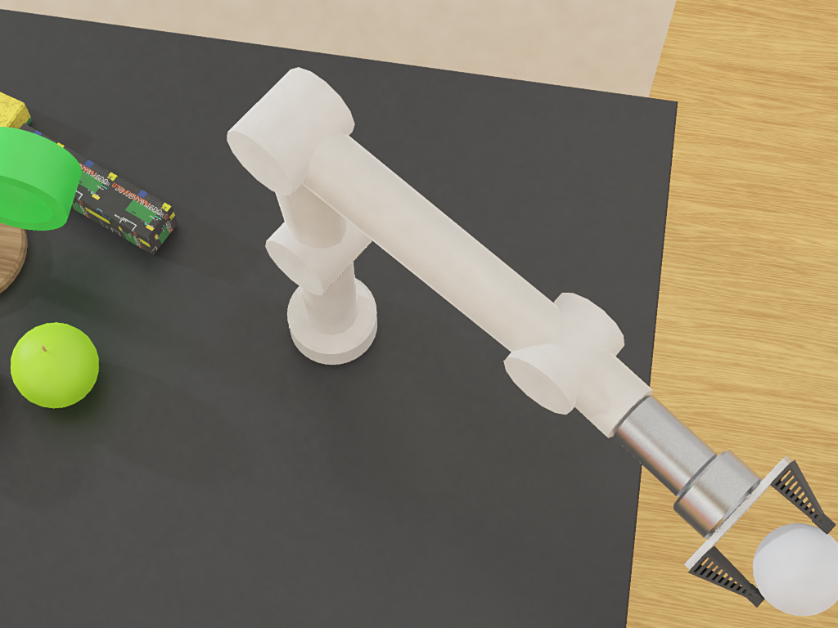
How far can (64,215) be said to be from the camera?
122.2cm

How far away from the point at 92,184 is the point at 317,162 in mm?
428

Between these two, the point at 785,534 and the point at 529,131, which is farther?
the point at 529,131

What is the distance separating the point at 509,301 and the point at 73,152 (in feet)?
1.812

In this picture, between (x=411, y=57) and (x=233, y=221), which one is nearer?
(x=233, y=221)

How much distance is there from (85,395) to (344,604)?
31.1 centimetres

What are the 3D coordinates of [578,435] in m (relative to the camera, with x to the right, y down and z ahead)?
(0.150, 0.115, 1.268)

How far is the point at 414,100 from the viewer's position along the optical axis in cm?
141.7

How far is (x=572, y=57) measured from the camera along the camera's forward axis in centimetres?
186.5

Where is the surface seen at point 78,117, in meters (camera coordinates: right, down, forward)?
(-0.356, -0.206, 1.408)

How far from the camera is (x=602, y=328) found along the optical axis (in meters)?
1.030

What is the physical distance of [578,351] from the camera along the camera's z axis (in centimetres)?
102.1

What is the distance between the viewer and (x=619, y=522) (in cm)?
123.4

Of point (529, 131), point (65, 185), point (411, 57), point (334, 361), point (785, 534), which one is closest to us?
point (785, 534)

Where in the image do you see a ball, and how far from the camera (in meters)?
[798, 569], 0.952 meters

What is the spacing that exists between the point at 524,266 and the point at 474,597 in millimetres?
334

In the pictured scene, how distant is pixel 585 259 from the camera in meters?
1.342

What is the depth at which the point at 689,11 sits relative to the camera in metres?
2.447
